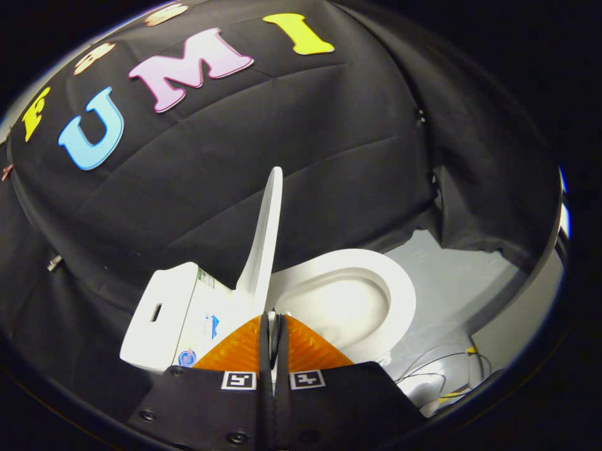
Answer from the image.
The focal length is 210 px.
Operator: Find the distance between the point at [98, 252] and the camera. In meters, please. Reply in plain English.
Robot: Roughly 0.581 m from the viewpoint.
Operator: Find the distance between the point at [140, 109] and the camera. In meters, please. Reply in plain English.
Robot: Roughly 0.408 m from the viewpoint.
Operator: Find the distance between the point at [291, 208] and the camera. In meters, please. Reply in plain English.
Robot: Roughly 0.756 m from the viewpoint.
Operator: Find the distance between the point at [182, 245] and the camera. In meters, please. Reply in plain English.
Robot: Roughly 0.700 m from the viewpoint.
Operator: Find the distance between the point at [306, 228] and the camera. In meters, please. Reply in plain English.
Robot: Roughly 0.817 m from the viewpoint.
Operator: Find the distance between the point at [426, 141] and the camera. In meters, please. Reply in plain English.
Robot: Roughly 0.753 m from the viewpoint.
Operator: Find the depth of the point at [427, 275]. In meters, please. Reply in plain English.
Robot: Looks like 0.780 m.
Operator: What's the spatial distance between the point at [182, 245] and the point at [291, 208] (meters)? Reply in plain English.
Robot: I'd say 0.455 m.
